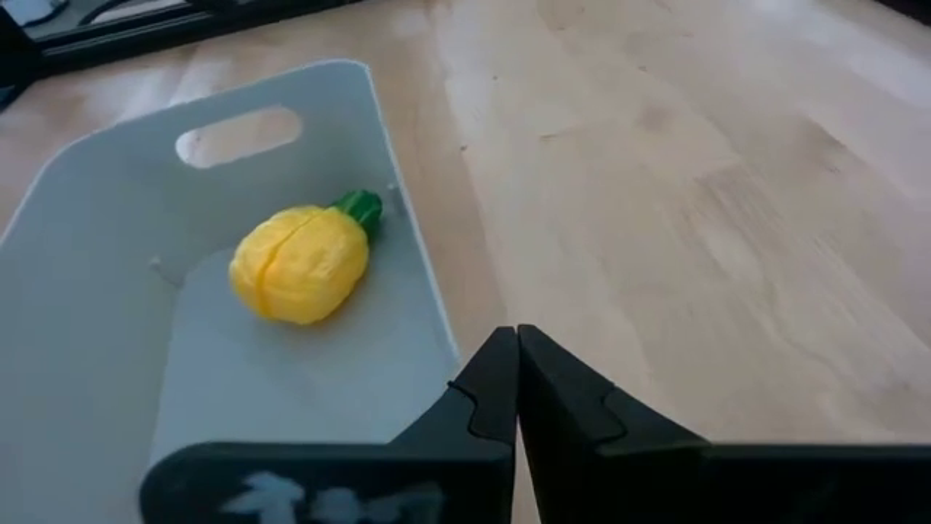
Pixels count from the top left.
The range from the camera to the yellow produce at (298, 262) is twenty centimetres.
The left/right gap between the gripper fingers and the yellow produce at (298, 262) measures eight centimetres to the left.
